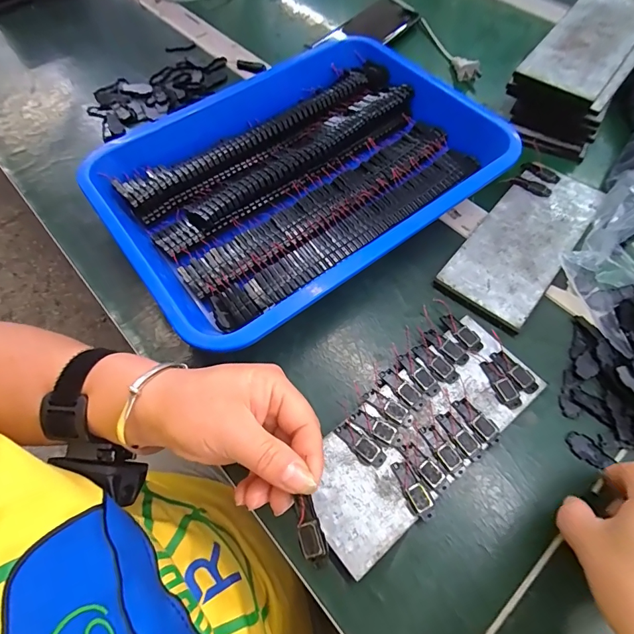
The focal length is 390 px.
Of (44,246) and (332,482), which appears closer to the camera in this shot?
(332,482)

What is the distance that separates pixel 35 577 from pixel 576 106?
0.55 metres

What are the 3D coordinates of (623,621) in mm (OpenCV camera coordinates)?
(138, 137, 176)

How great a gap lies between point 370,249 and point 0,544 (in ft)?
0.93

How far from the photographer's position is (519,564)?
252 mm

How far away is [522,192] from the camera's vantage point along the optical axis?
390mm

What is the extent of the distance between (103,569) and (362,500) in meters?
0.15

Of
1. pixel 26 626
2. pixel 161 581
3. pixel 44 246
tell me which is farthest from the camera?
pixel 44 246

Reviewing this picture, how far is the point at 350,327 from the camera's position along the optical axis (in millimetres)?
330

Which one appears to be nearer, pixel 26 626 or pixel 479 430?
pixel 26 626

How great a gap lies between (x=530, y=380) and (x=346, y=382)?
0.457 ft

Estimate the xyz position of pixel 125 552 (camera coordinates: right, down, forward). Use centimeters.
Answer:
(-11.1, 13.6, 22.5)

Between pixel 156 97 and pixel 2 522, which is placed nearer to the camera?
pixel 2 522

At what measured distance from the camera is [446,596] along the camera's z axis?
0.24 meters

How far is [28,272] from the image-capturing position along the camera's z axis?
144.8cm

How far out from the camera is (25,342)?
11.58 inches

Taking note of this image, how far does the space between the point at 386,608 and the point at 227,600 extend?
0.12m

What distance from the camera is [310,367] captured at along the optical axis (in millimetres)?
317

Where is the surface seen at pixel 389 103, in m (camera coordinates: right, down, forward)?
(0.078, -0.230, 0.420)

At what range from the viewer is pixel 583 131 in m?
0.41

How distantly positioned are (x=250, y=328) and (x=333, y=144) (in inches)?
8.66

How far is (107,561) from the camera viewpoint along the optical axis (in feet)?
0.70

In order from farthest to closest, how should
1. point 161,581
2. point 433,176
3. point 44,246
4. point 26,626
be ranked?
point 44,246, point 433,176, point 161,581, point 26,626
